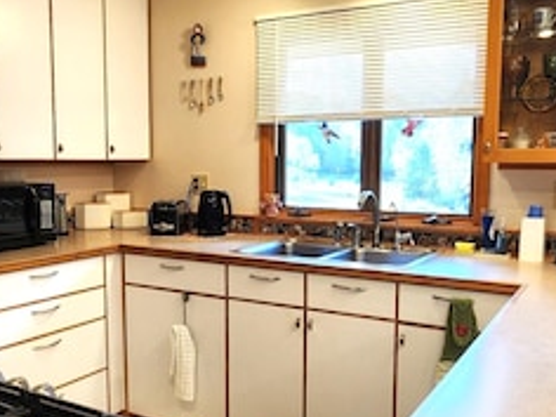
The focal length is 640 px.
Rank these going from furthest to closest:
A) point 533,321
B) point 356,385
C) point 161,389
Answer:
point 161,389 → point 356,385 → point 533,321

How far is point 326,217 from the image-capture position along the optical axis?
3214 mm

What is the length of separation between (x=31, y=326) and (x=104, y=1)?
1707mm

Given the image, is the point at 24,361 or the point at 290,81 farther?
the point at 290,81

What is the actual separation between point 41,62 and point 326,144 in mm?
1430

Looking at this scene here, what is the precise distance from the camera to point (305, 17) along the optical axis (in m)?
3.16

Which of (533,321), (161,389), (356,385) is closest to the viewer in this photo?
(533,321)

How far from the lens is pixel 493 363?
130 cm

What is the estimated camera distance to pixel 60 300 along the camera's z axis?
266 centimetres

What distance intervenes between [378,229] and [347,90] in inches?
27.0

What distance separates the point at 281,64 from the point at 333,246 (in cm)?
95

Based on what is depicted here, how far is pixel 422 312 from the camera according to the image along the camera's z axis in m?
2.31

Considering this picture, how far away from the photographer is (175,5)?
11.5 feet

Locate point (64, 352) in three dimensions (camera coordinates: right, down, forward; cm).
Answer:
(-93, 63, 270)

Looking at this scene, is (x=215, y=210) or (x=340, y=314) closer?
(x=340, y=314)

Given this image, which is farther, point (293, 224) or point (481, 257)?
point (293, 224)

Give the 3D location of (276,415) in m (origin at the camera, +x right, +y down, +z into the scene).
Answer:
(-0.01, 0.88, 2.66)

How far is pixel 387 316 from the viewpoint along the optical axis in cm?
238

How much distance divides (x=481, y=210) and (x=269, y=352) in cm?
112

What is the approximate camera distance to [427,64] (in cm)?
289

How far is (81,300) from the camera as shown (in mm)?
2777

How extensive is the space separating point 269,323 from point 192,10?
5.90ft

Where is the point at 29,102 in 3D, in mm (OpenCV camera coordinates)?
(-1153, -486, 2901)
